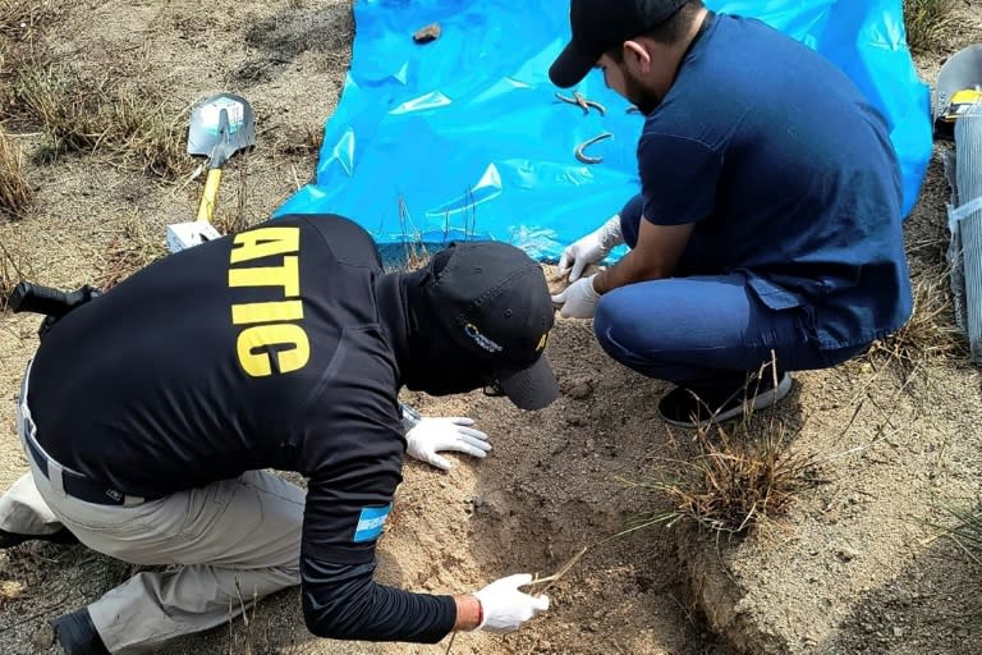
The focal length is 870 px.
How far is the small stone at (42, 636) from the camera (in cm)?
245.6
